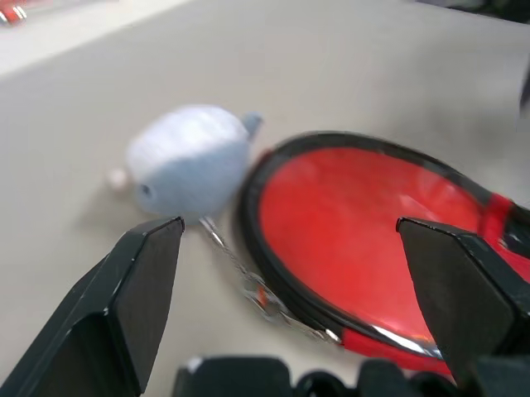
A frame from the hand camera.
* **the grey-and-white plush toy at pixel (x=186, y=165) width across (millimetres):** 68
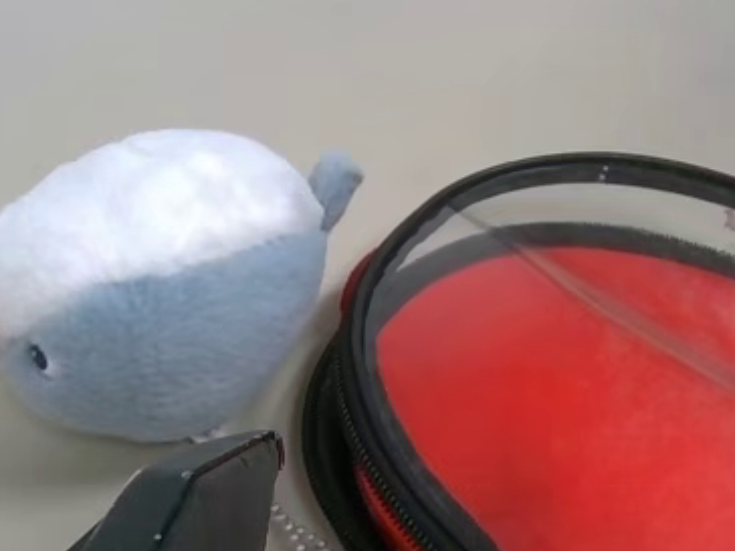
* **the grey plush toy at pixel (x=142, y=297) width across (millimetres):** 63
